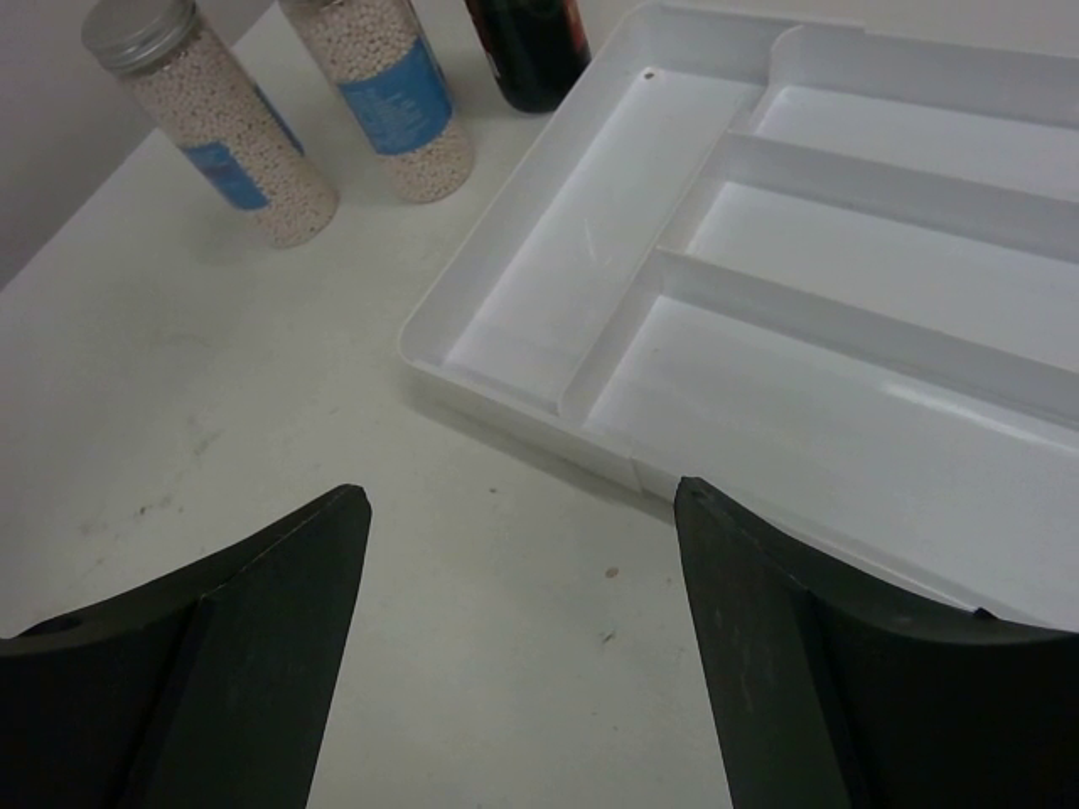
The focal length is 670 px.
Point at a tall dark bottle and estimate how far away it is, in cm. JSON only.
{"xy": [533, 41], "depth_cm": 39.0}
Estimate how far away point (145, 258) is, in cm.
47.9
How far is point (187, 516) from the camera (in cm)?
36.1
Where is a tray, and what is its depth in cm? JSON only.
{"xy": [874, 181], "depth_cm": 31.7}
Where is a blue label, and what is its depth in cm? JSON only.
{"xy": [402, 110], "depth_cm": 36.6}
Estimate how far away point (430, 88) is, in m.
0.37
